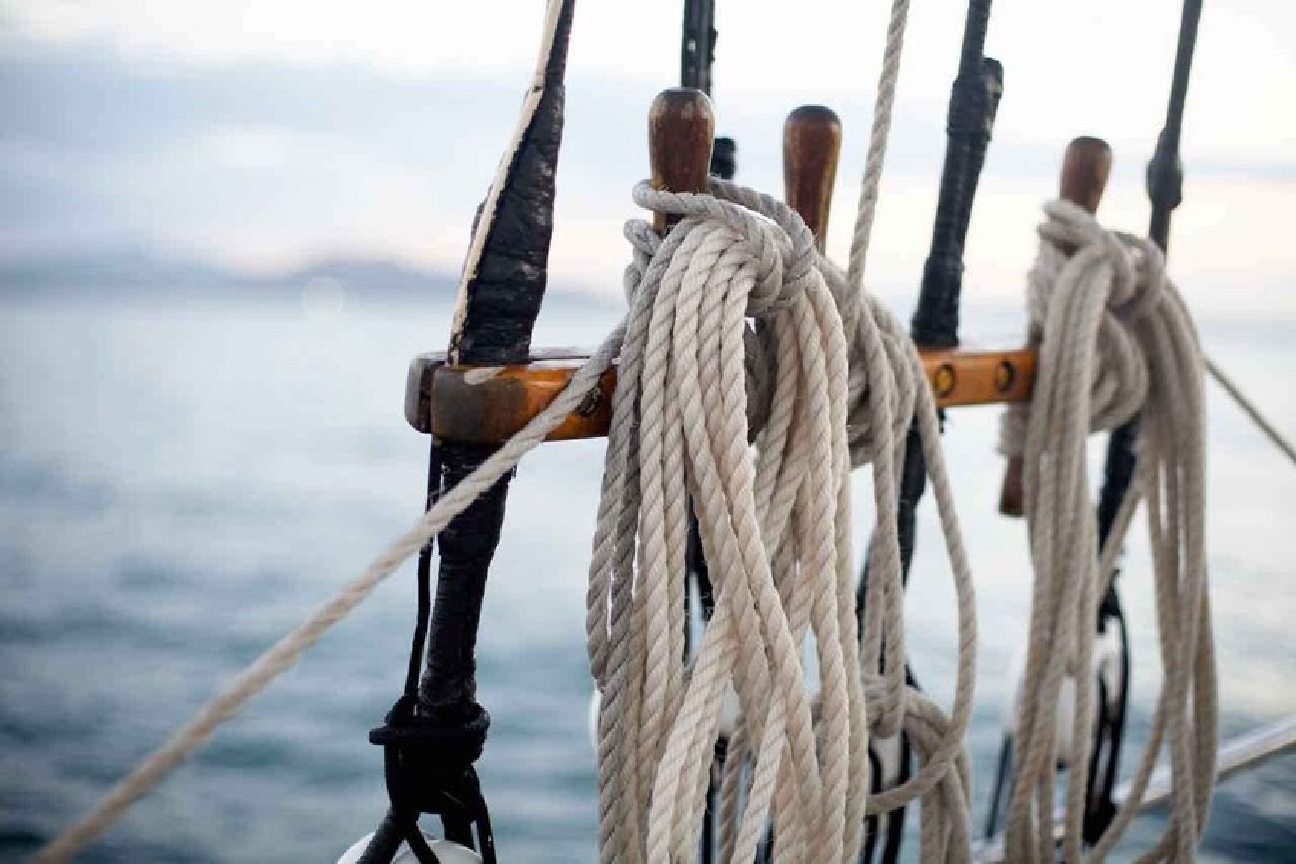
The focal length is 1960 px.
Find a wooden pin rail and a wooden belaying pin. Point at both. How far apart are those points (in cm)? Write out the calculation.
Wooden pin rail: pixel (548, 372), depth ≈ 145.3 cm
Wooden belaying pin: pixel (1085, 194), depth ≈ 194.1 cm
Offset in the image plane ≈ 54.1 cm
Depth offset = 194.1 - 145.3 = 48.8 cm
Total distance = √(offset in the image plane² + depth offset²) = √(54.1² + 48.8²) = 72.9 cm
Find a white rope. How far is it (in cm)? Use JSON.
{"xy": [758, 549], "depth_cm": 142.5}
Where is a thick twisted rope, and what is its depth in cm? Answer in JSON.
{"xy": [1073, 399], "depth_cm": 186.7}
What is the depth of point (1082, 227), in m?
1.904
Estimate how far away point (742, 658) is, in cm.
144.2
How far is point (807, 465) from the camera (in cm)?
150.4
